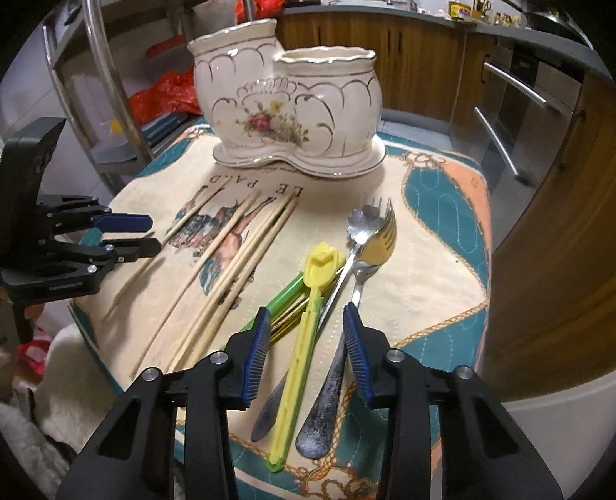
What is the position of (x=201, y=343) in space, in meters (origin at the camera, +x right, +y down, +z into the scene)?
(-0.071, 0.059, 0.138)

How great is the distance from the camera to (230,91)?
15.1 cm

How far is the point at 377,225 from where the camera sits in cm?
15.6

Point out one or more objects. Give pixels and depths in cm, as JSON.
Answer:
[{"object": "ceramic holder", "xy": [292, 115], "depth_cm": 15.7}, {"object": "metal fork", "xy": [363, 272], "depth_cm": 15.9}, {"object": "quilted mat", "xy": [423, 269], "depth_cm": 15.5}, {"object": "yellow plastic utensil", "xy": [298, 369], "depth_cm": 11.7}]

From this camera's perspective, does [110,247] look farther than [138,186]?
No

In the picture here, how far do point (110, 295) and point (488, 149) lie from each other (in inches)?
40.94

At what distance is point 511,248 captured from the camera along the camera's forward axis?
43.9 centimetres

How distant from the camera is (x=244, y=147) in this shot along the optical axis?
0.686 feet

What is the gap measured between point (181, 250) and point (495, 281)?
698mm

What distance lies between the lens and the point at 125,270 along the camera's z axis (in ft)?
0.576

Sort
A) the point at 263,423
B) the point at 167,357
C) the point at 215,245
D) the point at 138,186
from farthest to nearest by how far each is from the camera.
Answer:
the point at 138,186, the point at 215,245, the point at 167,357, the point at 263,423

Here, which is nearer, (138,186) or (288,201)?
(288,201)

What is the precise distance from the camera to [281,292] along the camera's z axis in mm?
151

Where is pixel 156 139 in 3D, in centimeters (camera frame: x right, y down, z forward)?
(-35.8, -27.1, 42.5)

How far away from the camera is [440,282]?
0.147 m

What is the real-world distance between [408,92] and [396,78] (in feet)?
0.372

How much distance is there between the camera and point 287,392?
0.363 ft

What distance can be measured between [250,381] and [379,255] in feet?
0.394
